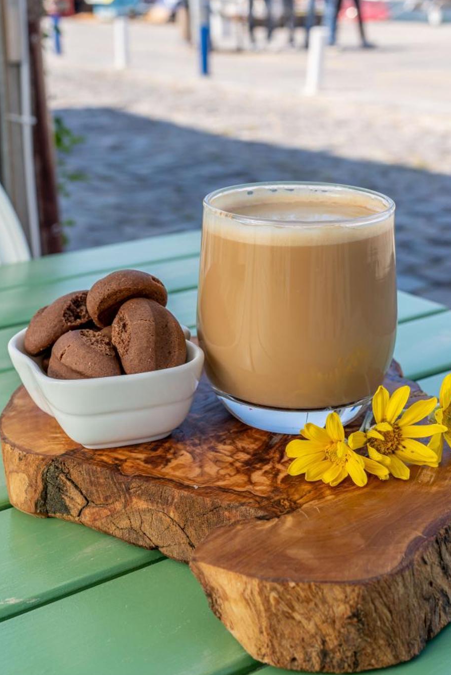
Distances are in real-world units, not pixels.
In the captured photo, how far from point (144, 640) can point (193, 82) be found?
9.48 metres

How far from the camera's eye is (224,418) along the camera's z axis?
93 cm

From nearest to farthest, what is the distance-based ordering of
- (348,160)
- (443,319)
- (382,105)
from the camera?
1. (443,319)
2. (348,160)
3. (382,105)

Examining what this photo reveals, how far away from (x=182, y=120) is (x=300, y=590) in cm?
740

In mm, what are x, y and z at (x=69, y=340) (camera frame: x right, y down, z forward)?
(-138, 3, 848)

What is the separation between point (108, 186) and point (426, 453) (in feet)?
17.1

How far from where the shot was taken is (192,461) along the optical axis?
841mm

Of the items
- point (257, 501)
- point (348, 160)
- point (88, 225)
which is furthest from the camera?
point (348, 160)

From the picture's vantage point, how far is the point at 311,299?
0.81 metres

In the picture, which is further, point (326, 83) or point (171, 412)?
point (326, 83)

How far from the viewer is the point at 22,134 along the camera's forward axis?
282 cm

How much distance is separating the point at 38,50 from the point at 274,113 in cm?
536

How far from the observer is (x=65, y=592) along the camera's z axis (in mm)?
752

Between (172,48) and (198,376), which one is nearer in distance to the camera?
(198,376)

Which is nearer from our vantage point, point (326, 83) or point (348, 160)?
point (348, 160)

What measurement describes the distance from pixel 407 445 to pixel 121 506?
9.6 inches

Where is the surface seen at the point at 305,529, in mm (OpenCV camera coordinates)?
(60, 144, 723)

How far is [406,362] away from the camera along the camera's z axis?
3.91 ft

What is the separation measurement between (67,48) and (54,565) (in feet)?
43.9

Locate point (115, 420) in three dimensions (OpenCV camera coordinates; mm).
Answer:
(-95, 72, 837)

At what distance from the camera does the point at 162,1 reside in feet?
57.6

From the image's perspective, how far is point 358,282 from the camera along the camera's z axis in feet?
2.71

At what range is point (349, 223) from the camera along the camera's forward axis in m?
0.81
